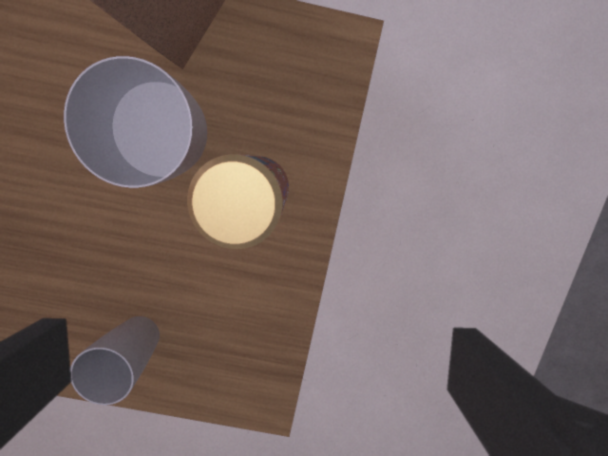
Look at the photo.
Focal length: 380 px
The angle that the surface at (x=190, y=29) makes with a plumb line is 0°.
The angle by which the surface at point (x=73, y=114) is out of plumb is 1°.
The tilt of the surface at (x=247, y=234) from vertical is 90°.
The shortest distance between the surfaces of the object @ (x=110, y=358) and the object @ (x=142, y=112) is 12.3 cm.
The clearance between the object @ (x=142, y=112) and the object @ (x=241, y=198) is 2.6 cm.
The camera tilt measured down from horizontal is 80°.
